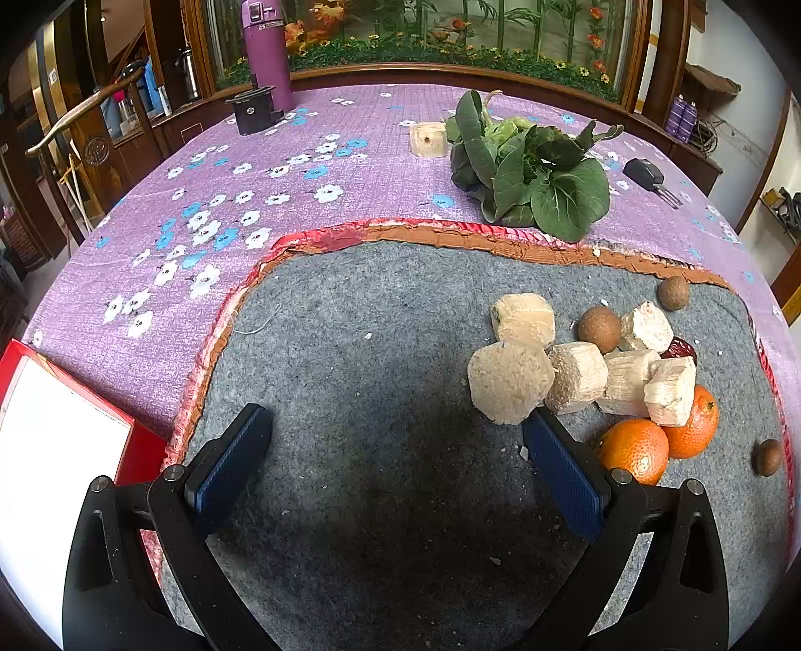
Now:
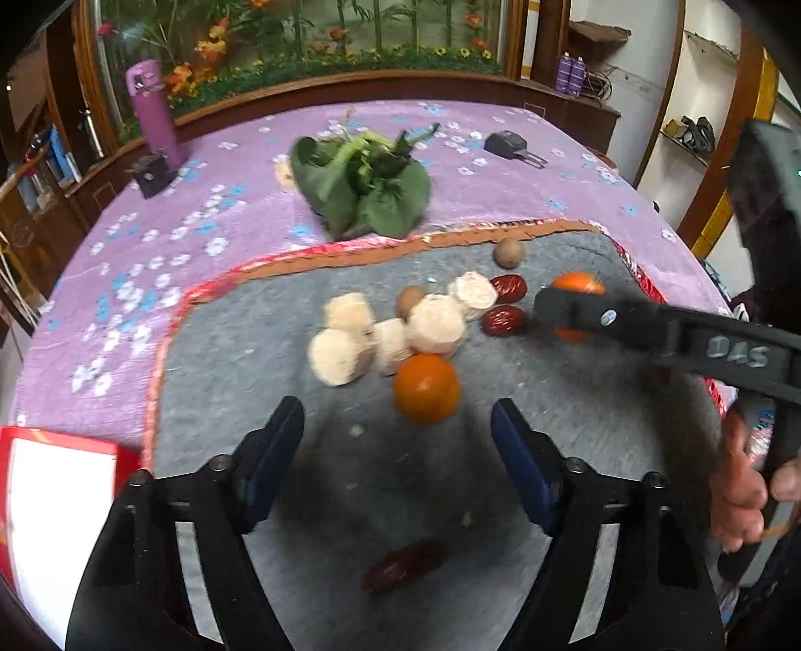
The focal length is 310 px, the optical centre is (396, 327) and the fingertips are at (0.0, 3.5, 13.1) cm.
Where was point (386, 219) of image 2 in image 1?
[550, 216]
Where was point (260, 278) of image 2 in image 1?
[394, 241]
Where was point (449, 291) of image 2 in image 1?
[630, 324]
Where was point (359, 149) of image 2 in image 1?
[531, 127]
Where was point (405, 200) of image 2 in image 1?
[578, 200]
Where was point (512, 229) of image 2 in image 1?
[671, 267]
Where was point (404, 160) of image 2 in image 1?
[582, 155]
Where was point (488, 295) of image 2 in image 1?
[666, 336]
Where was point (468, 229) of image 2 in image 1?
[633, 254]
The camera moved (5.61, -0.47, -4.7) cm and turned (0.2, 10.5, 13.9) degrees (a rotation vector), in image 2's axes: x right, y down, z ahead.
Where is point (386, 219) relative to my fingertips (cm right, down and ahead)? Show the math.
Same point in image 1: (550, 216)
Lens distortion: too large to triangulate
Depth by eye ≈ 23.0 cm
Right of the camera ≈ -0.8 cm
Down from the camera ≈ -8.4 cm
From the fingertips = (right, down, depth) - fingertips = (-0.8, -8.4, 23.0) - (0.0, 3.5, 13.1) = (-0.8, -11.9, 9.9) cm
Would closing now pinch that exact spot? no
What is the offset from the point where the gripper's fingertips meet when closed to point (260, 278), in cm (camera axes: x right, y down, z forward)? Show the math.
Same point in image 1: (394, 241)
Lens distortion: too large to triangulate
Depth by eye ≈ 20.1 cm
Right of the camera ≈ -9.6 cm
Down from the camera ≈ -3.4 cm
From the fingertips = (right, down, depth) - fingertips = (-9.6, -3.4, 20.1) - (0.0, 3.5, 13.1) = (-9.6, -6.9, 7.0) cm
Would closing now pinch that exact spot? no
